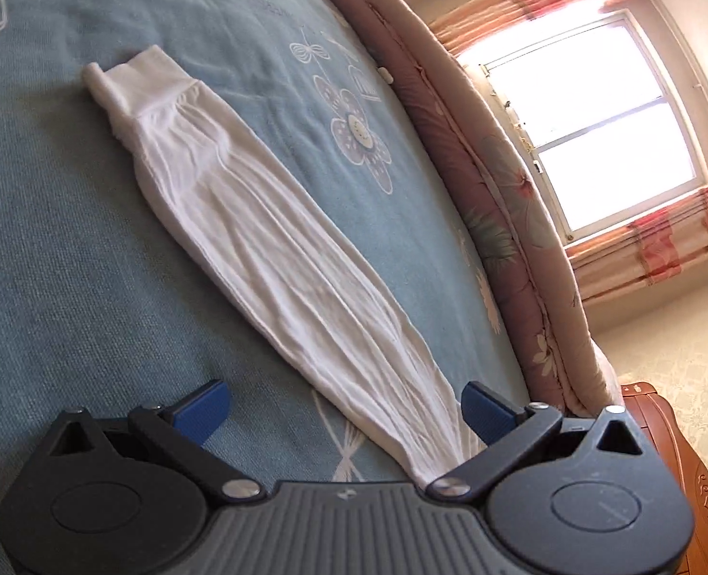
<question>Could you work out the distance between the bed at column 62, row 264 and the cuff at column 134, row 87? Roughly is fine.</question>
<answer>Around 11 cm, point to point.</answer>
<question>How far back from the lens is the cuff at column 134, row 87? Roughly is fine.</question>
<answer>About 14 cm from the camera.</answer>
<question>Report the point-to-point distance between pixel column 218, row 398 and pixel column 602, row 174. Roughly is fine.</question>
<answer>~276 cm</answer>
<question>Give the depth of the bed at column 62, row 264 relative to the camera. Roughly is fine.</question>
<answer>The camera is 10 cm from the bed at column 62, row 264.</answer>
<question>If you stretched a string from pixel column 620, row 421 straight to pixel column 395, row 44, how long would it be? Roughly is fine.</question>
<answer>It's about 99 cm.</answer>
<question>Distance of pixel column 218, row 398 from the lens? Roughly is fine.</question>
<answer>Somewhere near 12 cm.</answer>
